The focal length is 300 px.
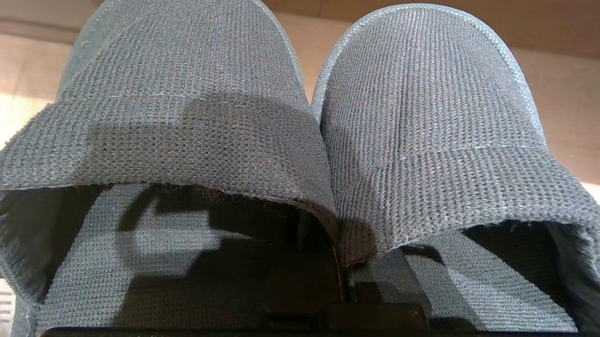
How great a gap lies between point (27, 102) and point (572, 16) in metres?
1.14

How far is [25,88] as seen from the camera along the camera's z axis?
615 mm

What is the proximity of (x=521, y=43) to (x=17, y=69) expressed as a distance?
104.2cm

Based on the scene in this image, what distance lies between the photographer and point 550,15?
2.061 feet

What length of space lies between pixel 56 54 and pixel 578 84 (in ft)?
3.53

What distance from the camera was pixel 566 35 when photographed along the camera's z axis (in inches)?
24.56

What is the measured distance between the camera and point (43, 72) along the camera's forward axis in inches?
24.37

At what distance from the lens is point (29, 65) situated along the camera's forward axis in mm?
620

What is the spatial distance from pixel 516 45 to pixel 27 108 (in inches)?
39.89

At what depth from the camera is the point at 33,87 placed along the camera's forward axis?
615 millimetres

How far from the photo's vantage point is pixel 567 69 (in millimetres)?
617

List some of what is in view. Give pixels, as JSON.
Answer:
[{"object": "slippers", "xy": [300, 140]}]

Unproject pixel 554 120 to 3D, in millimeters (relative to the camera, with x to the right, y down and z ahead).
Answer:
(513, -99, 608)

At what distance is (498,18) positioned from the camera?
628 mm

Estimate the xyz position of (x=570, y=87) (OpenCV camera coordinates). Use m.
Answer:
(0.551, -0.166, 0.613)
